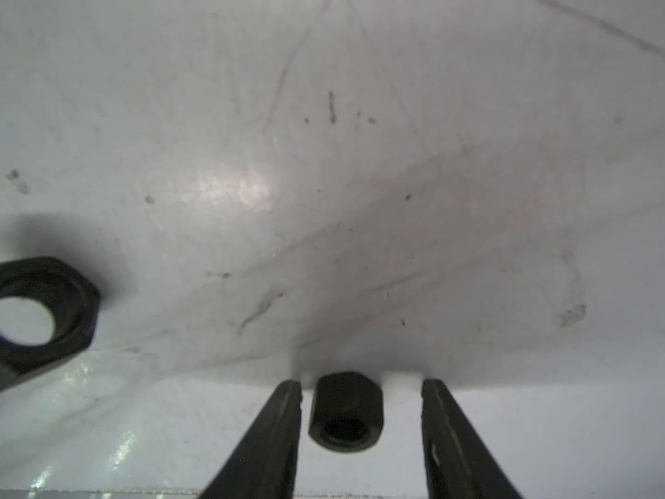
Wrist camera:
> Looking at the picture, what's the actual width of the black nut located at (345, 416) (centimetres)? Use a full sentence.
The true width of the black nut located at (345, 416) is 2.1 cm.
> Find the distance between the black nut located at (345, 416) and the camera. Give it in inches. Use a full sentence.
The black nut located at (345, 416) is at a depth of 3.6 in.
